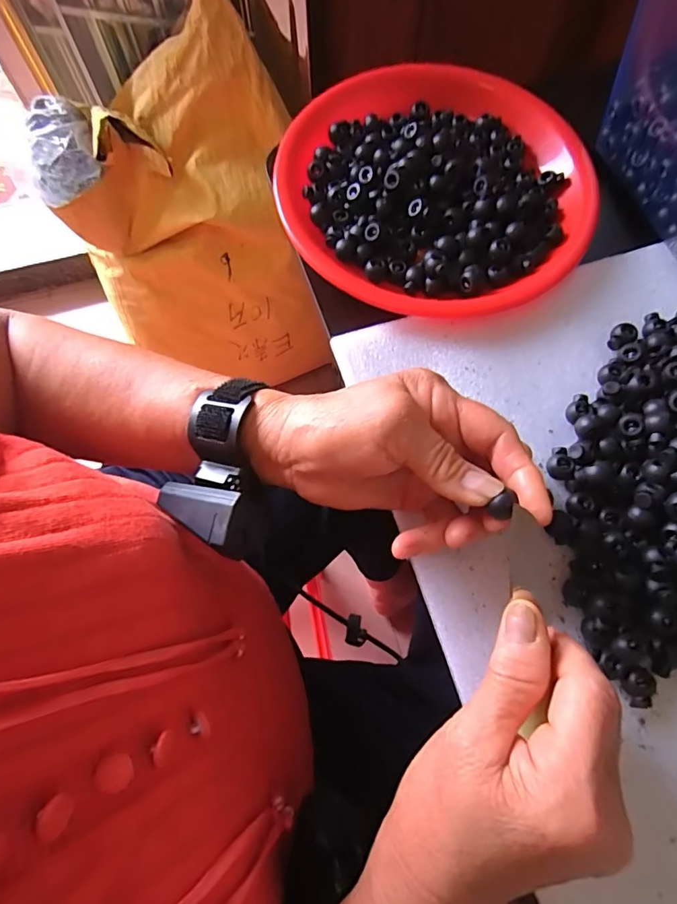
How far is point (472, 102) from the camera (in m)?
0.336
